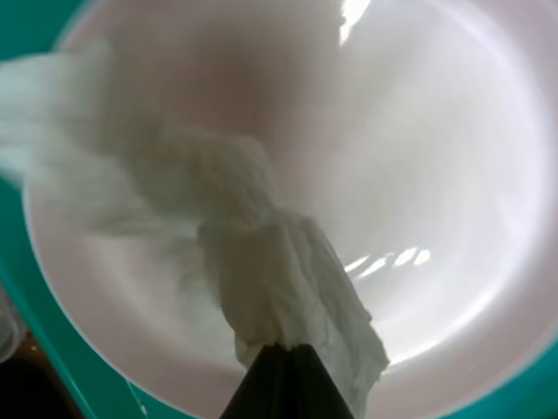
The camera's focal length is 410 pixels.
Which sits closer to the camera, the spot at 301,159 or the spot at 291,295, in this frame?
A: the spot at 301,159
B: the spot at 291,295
B: the spot at 291,295
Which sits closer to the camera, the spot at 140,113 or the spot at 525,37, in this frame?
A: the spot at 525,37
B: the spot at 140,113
A: the spot at 525,37
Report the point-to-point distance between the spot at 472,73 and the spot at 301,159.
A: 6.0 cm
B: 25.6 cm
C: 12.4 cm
A: 6.0 cm
